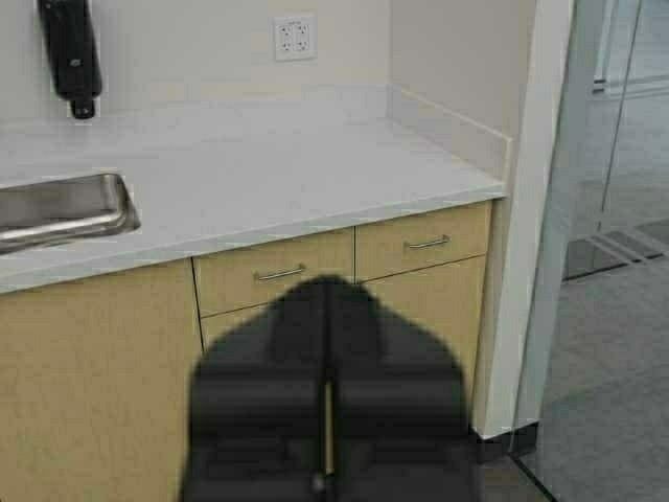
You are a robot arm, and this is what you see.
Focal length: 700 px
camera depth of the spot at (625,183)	1.31 m
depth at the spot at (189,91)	1.68 m
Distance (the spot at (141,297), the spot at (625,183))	0.93 m
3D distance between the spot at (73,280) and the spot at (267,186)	0.45 m
